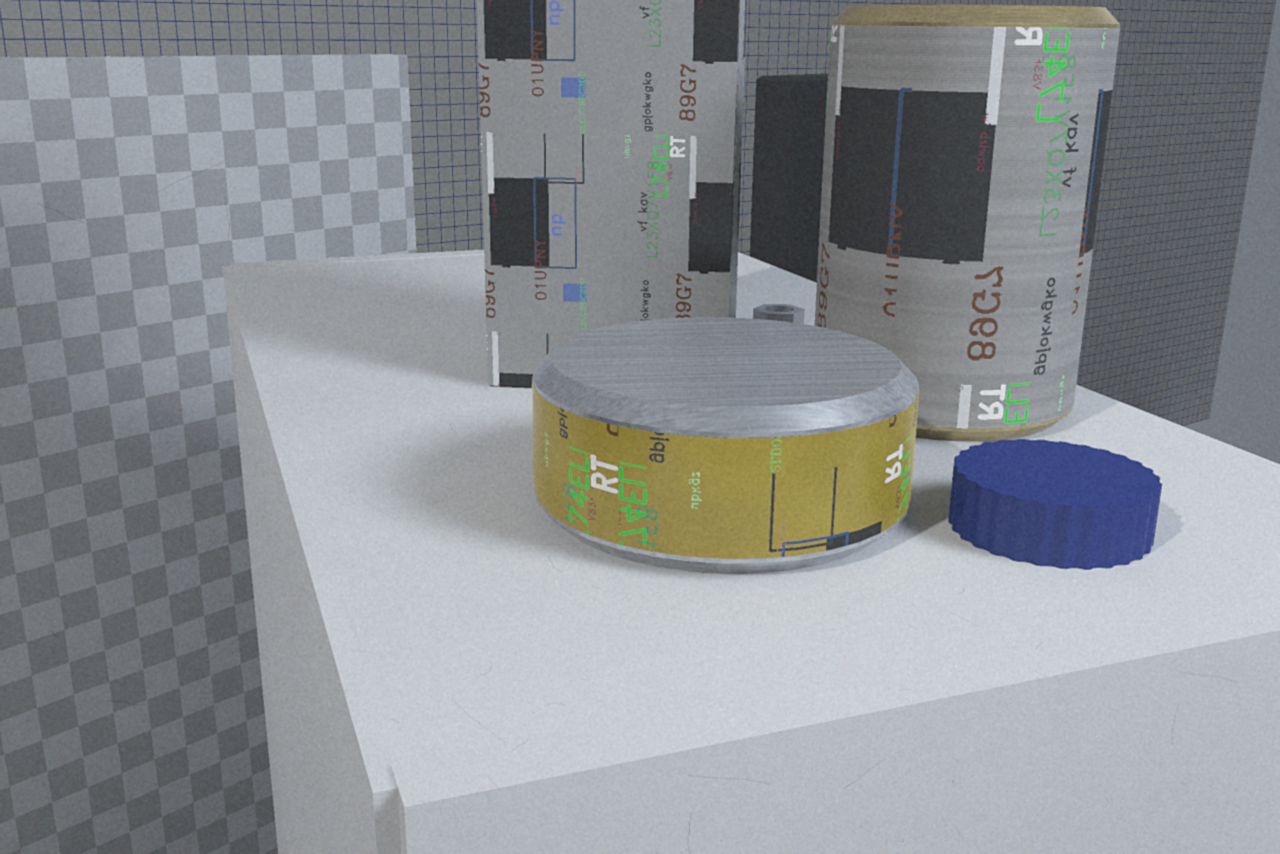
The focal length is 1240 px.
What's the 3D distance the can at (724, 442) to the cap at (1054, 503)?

0.070 metres

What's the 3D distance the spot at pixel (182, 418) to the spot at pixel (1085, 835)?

0.645 metres

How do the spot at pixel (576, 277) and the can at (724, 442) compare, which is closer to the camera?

the can at (724, 442)

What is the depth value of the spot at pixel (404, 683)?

0.205 metres

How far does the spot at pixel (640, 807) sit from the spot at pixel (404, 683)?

0.046 metres

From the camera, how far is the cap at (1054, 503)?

0.249 metres

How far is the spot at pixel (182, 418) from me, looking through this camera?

0.753 metres

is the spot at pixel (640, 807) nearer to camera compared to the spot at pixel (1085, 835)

yes

